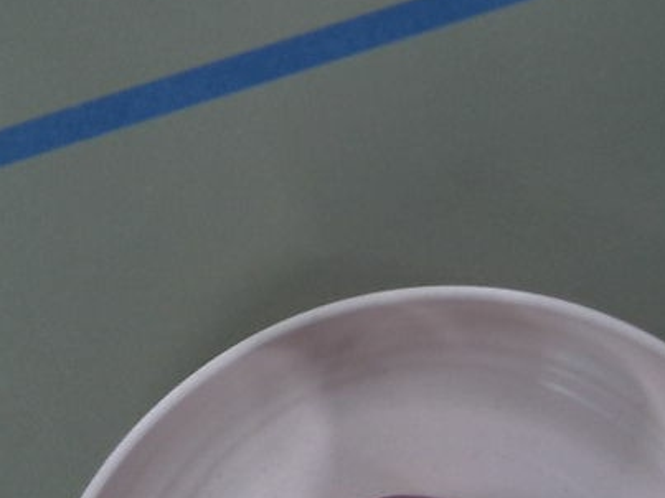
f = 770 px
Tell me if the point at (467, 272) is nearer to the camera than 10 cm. No.
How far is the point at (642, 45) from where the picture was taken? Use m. 0.21 m.
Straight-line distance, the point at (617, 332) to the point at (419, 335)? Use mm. 47 mm.
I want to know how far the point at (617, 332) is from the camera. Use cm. 18 cm.
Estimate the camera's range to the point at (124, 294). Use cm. 21 cm.
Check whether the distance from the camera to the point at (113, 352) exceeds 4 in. Yes.
